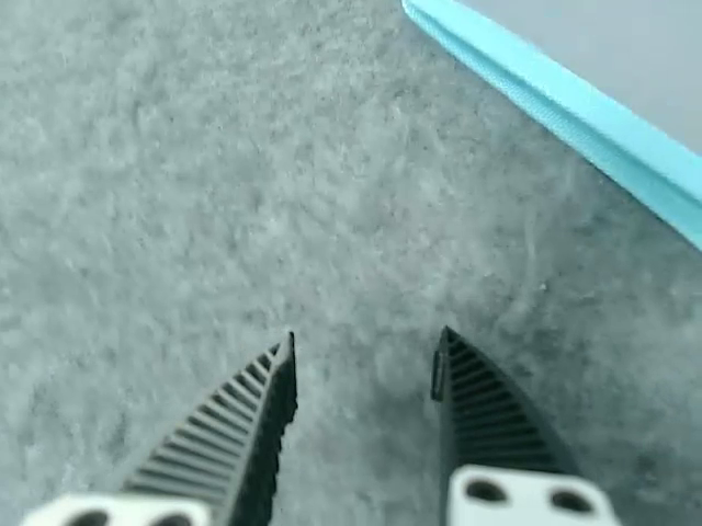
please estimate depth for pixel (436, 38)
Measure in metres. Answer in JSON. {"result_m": 0.193}
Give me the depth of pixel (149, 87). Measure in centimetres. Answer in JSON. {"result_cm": 21.8}
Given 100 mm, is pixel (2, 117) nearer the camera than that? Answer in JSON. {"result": false}
